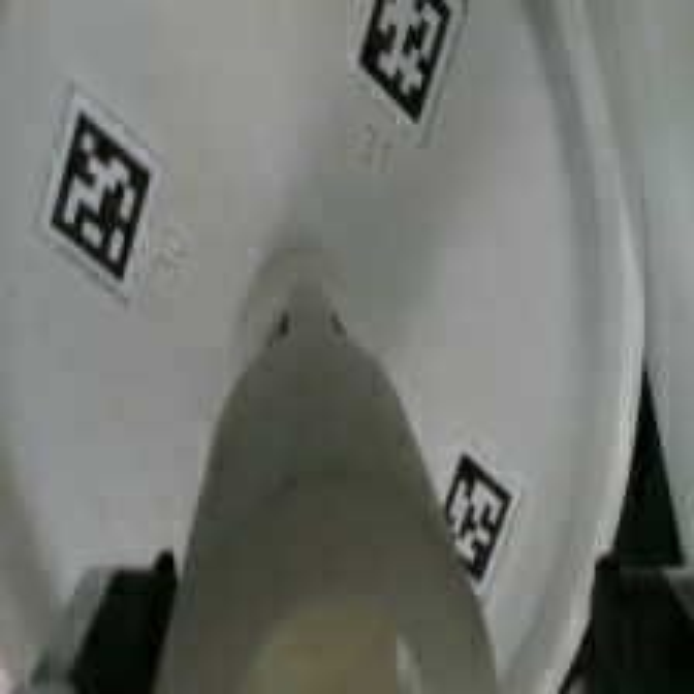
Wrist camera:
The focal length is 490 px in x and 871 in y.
range to the leg located at (311,497) (centimetres): 5.7
the disc located at (280,156) observed depth (centimetres): 13.9
nearer of point (206,147) and point (258,497): point (258,497)
point (32,339) distance from viewpoint (centimetres): 13.8
